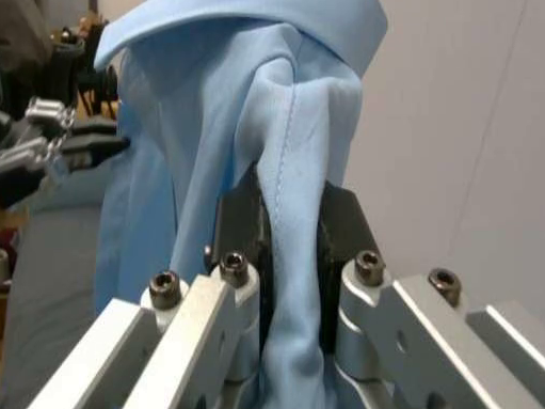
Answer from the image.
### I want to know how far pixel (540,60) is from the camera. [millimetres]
approximately 490 mm

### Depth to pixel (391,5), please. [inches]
approximately 26.5 in

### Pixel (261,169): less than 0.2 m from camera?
yes

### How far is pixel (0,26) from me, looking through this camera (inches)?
approximately 55.9 in

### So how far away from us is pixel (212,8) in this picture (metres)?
approximately 0.148 m

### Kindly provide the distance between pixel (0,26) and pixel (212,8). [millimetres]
approximately 1811 mm

